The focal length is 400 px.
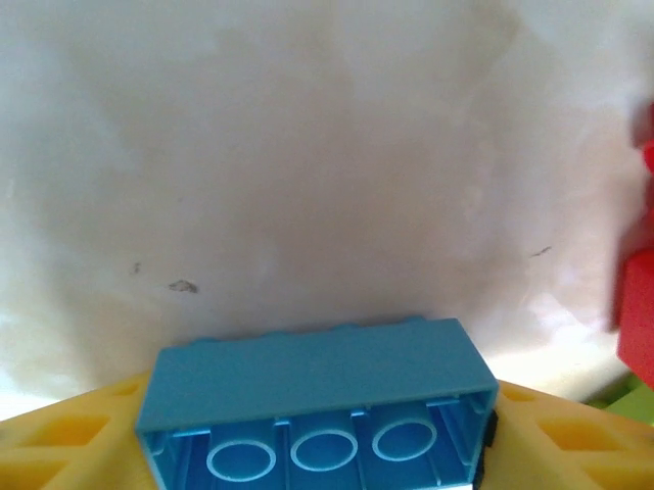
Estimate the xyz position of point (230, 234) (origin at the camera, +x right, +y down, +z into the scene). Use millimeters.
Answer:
(-17, -3, 77)

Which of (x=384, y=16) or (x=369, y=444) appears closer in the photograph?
(x=384, y=16)

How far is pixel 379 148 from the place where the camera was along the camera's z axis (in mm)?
72

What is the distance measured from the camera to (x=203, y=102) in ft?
0.212

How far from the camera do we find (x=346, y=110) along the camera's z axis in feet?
0.224

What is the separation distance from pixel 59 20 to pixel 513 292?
0.327 ft

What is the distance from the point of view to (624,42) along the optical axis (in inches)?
2.69

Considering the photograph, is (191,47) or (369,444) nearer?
(191,47)

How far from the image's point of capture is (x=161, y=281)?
0.080 m

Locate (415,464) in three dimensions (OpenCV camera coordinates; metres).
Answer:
(0.020, 0.046, 0.085)

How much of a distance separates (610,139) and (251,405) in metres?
0.084

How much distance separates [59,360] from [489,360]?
102 mm

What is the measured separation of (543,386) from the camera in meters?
0.112

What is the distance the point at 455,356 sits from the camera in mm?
79

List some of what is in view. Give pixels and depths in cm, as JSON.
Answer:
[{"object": "blue brick", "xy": [317, 393], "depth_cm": 7.3}, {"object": "red brick", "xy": [639, 275], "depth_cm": 8.6}]

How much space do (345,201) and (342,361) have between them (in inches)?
1.23

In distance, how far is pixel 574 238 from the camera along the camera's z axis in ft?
0.288
